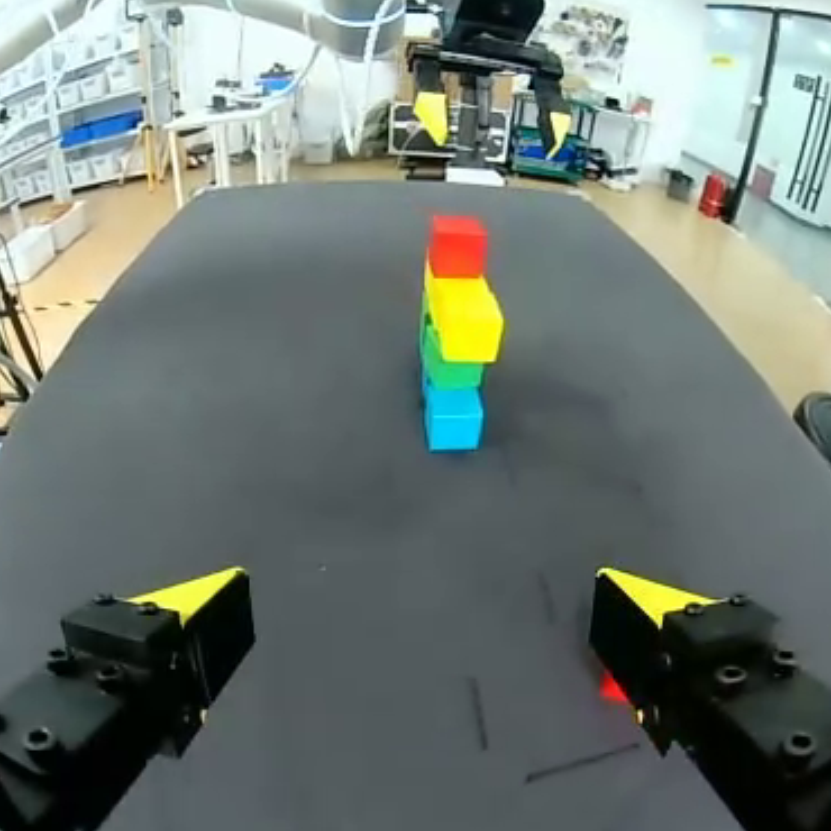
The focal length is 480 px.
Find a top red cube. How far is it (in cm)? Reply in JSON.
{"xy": [457, 236], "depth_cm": 26.5}
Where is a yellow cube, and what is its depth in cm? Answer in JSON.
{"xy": [466, 315], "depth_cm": 25.1}
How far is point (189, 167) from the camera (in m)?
3.34
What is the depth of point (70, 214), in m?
2.25
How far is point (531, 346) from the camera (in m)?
0.39
